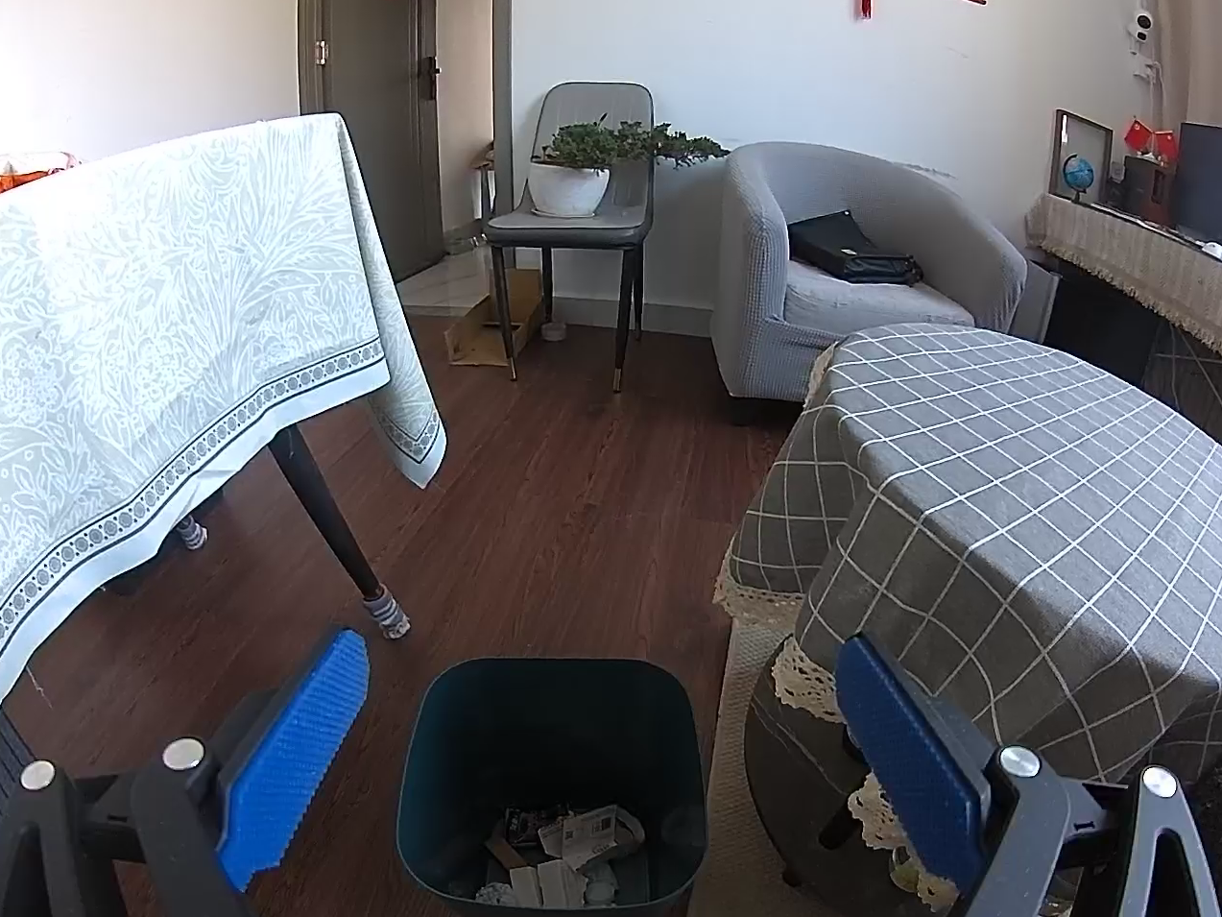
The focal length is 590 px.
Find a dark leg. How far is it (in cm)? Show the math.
Location: (497, 256)
Endpoints: (495, 245), (509, 371)
Apparent size = √((509 − 495)² + (371 − 245)²) = 127 px
Physical size ≈ 34.9 cm
Depth = focal length × physical size / apparent size = 590 × 34.9 / 127 = 162.1 cm
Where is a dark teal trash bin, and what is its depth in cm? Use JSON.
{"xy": [530, 734], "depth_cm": 54.5}
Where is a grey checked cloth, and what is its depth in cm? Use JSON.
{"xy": [1020, 525], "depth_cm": 26.1}
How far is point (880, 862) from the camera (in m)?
0.434
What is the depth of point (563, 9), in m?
1.430
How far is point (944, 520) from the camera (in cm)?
26.5
